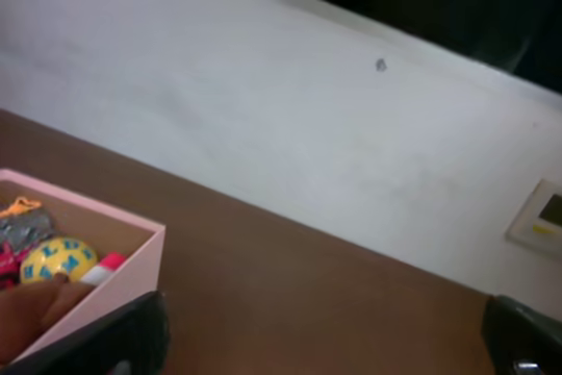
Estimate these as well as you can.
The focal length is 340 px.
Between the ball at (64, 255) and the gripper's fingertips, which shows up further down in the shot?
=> In the shot, the gripper's fingertips appear further down.
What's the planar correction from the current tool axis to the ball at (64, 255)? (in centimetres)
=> Shift 27.3 centimetres to the left and 13.5 centimetres down.
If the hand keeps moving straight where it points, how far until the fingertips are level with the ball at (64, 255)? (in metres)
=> 0.207 metres.
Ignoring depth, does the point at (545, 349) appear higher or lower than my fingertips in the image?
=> The point at (545, 349) is lower in the image.
